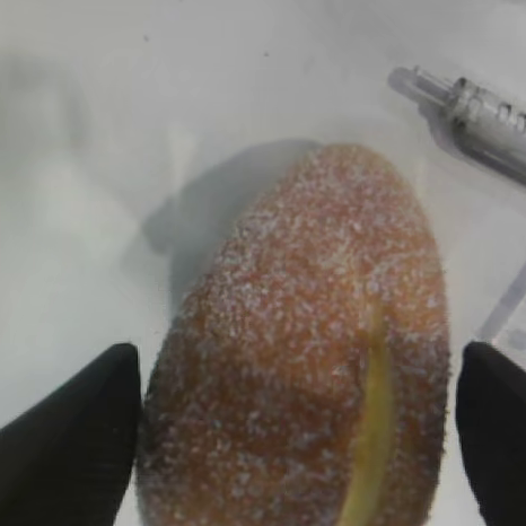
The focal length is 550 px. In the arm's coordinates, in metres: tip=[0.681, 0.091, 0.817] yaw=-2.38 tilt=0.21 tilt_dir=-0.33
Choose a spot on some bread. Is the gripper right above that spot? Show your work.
Bread: pixel (305, 347)
Going straight down, the gripper lands at: (299, 382)
Error right in the picture ≈ 0.002 m
Error up in the picture ≈ 0.016 m
Picture right, in the arm's axes = (cos(yaw), sin(yaw)) = (cos(-2.38), sin(-2.38)) = (-0.724, -0.690)
Picture up, in the arm's axes = (-sin(yaw), cos(yaw)) = (0.690, -0.724)
Move = error right * picture right + error up * picture up = 0.002 * (-0.724, -0.690) + 0.016 * (0.690, -0.724) = (0.010, -0.013) m
Goal = tip + move = (0.681, 0.091) + (0.010, -0.013) = (0.691, 0.078) m
Length of the move = sqrt(0.010^2 + (-0.013)^2) = 0.016 m
Lined up (within 0.02 m)? 0.016 < 0.02, so yes
